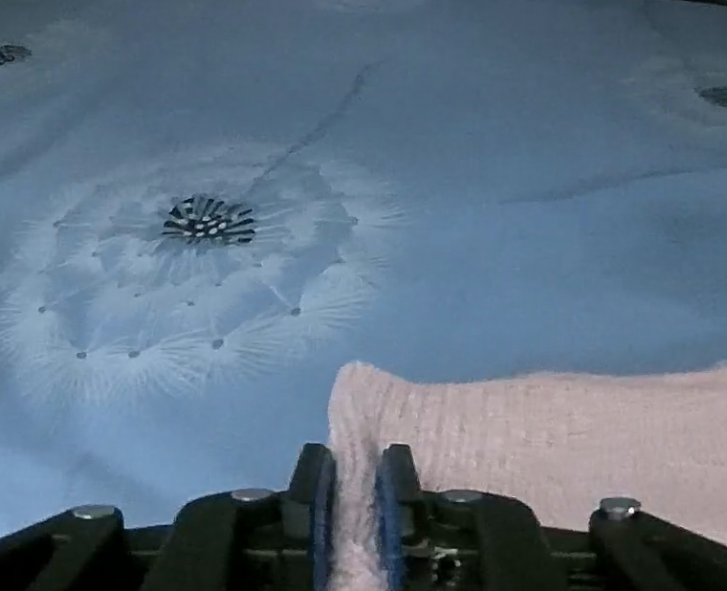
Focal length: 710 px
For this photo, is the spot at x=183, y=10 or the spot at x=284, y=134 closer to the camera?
spot at x=284, y=134
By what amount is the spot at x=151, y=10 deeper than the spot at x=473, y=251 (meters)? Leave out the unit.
0.329
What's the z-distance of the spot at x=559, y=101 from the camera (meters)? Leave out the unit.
0.419
